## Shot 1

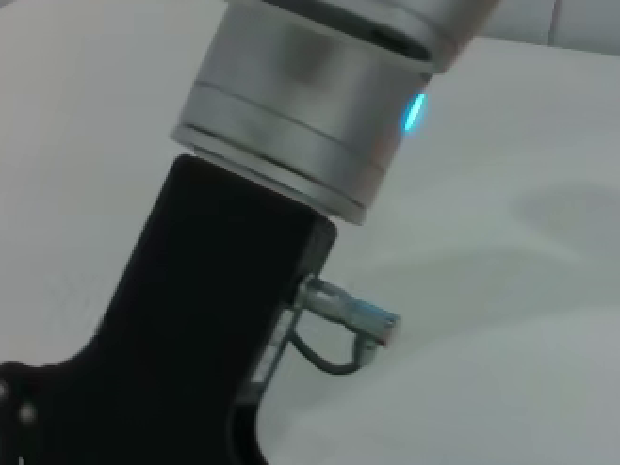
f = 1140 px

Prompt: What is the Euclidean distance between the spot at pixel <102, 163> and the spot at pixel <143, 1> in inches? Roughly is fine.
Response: 11

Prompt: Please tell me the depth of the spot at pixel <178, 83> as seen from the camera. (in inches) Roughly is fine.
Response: 29

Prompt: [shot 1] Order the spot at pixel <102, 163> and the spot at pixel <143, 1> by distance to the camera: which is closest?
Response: spot at pixel <102, 163>

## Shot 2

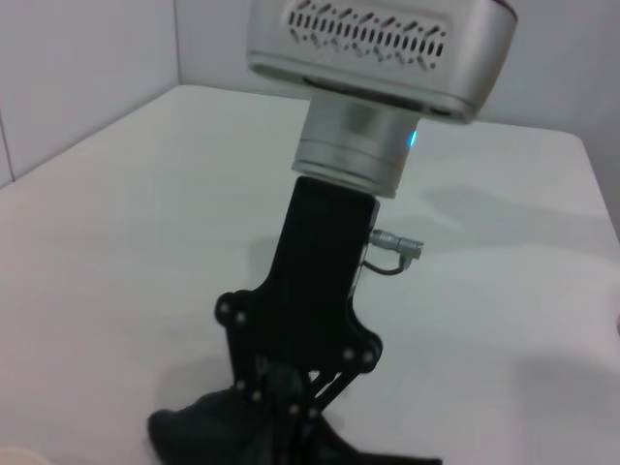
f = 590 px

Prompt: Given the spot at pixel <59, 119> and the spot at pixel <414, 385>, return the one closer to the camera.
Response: spot at pixel <414, 385>

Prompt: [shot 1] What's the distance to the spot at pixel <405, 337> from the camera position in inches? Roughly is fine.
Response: 20

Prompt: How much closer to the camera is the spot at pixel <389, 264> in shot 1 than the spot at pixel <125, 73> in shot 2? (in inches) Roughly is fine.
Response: 8

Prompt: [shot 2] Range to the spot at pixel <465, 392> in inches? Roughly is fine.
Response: 15

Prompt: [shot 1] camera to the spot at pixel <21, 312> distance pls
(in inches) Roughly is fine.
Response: 20

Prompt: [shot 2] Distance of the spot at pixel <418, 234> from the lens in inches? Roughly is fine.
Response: 22

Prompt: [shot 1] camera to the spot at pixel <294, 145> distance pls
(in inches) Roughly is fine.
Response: 11

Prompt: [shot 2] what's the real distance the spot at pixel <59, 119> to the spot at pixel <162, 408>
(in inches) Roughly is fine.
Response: 17

